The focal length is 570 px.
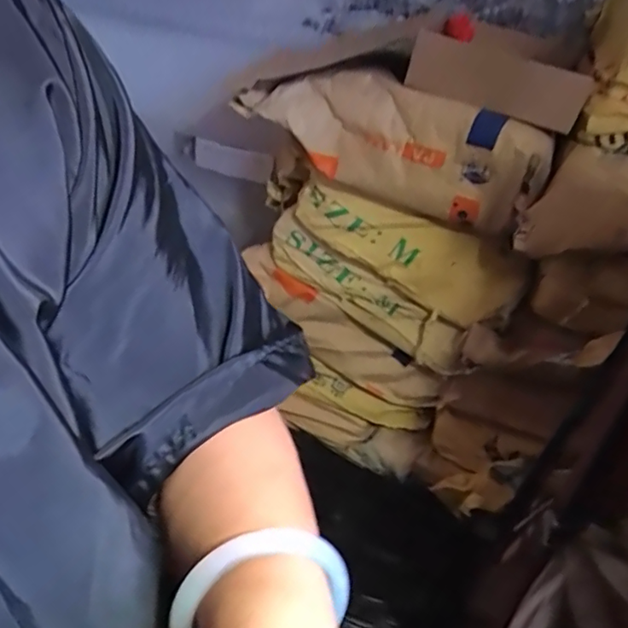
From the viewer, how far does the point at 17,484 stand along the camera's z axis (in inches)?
6.31

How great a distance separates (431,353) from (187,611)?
0.959 m

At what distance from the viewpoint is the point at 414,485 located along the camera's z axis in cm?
129.6

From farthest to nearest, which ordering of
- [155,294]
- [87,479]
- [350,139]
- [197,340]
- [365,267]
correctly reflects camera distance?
[365,267]
[350,139]
[197,340]
[155,294]
[87,479]

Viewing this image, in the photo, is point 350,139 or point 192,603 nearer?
point 192,603

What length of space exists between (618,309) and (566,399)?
241 millimetres

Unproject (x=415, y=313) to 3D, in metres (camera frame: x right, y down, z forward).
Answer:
(0.195, -0.001, 1.097)

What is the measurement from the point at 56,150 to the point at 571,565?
741mm

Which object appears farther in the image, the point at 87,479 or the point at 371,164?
the point at 371,164

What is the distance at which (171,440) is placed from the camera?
0.271 metres

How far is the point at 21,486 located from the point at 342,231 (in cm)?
95.4

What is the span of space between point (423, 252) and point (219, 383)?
0.795m

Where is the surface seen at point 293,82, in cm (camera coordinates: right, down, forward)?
(-3.4, -39.4, 96.9)

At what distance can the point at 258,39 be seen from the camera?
158.4cm

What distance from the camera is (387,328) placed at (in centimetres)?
116.7

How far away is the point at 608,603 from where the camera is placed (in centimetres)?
67.2

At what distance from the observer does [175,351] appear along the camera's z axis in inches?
10.15

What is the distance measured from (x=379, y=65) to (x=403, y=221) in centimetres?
27.0

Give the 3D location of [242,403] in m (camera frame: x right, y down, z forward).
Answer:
(-0.034, 0.043, 0.272)

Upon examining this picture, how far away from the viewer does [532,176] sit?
2.757ft

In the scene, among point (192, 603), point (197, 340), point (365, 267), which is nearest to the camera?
point (192, 603)

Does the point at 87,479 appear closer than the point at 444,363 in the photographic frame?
Yes

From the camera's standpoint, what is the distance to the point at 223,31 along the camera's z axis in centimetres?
157.2
